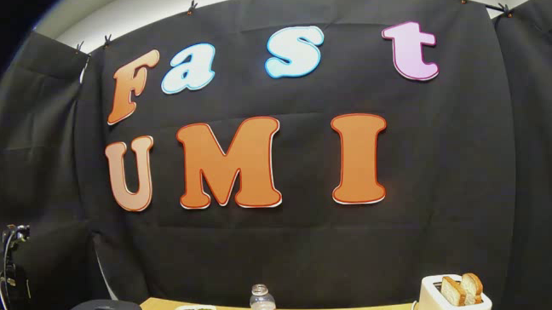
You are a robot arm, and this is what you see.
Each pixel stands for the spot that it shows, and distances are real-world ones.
[INFO] Distance (the point at (446, 10), the point at (273, 160)): 938mm
[INFO] viewer distance to the point at (462, 306): 346mm
[INFO] closer one (the point at (187, 66), the point at (349, 229)): the point at (349, 229)
[INFO] estimated depth of the point at (335, 201): 796mm
[INFO] the point at (273, 160) depth estimate: 849mm
[INFO] estimated depth of the point at (297, 183): 827mm
